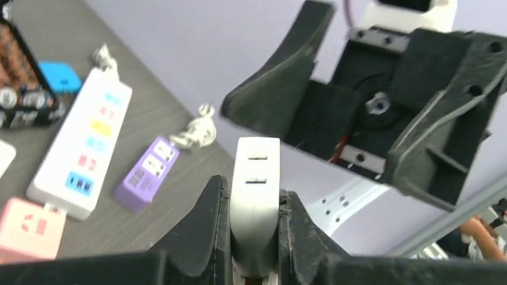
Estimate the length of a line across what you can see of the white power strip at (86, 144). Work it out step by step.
Actual size ≈ 7.8 cm
Edge pixels: (59, 130), (110, 158)
Apparent size = √((110 − 59)² + (158 − 130)²) = 58 px
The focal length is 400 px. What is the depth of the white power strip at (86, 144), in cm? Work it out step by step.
Distance from the camera = focal length × actual size / apparent size = 400 × 7.8 / 58 = 53.8 cm
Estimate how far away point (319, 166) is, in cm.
91.3
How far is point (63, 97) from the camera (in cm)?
63.8
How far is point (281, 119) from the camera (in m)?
0.262
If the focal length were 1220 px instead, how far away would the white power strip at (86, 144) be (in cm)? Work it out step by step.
Distance from the camera = focal length × actual size / apparent size = 1220 × 7.8 / 58 = 164.1 cm
